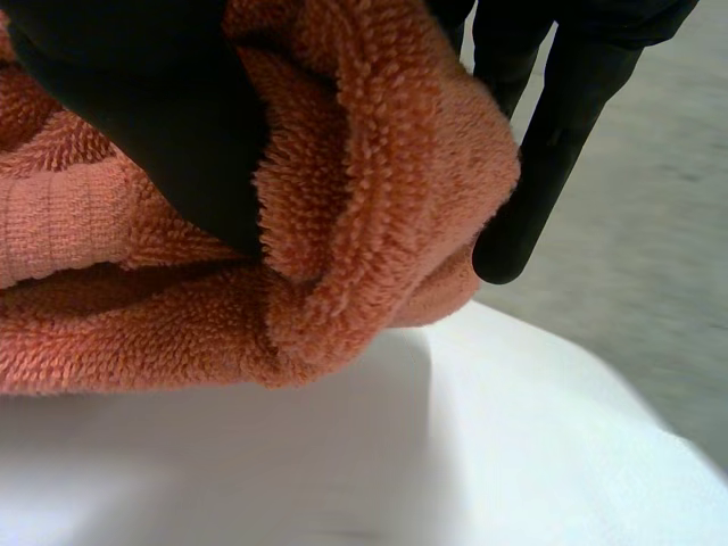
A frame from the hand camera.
distance camera the point at column 679, row 237
[inches] No need to be exact. Use a full sentence.
The distance between the camera and the point at column 679, row 237 comes out to 19 inches.
Guess how far the point at column 612, row 320 is from the lens. [inches] No need to be exact. Use a full sentence.
The point at column 612, row 320 lies at roughly 20 inches from the camera.
If I'm looking through this camera, how far away is the point at column 685, row 105 (inches)? No need to be exact. Use a full sentence.
Relative to the camera, the point at column 685, row 105 sits at a depth of 17 inches.
